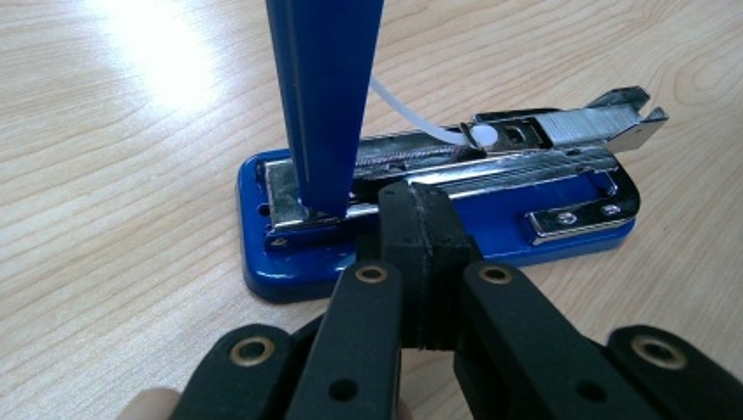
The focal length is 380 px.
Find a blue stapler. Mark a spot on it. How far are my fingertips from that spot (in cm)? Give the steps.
Where the fingertips would meet: at (406, 231), depth: about 11.2 cm
Blue stapler: at (540, 188), depth: about 12.9 cm
Forward = object depth - fingertip depth = 12.9 - 11.2 = 1.7 cm
Right of the fingertips: about 4.7 cm
Down from the fingertips: about -1.4 cm
Distance = sqrt(forward^2 + right^2 + down^2) = sqrt(1.7^2 + 4.7^2 + (-1.4)^2) = 5.2 cm
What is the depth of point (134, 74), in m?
0.153
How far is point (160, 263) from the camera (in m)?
0.109
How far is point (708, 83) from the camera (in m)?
0.204
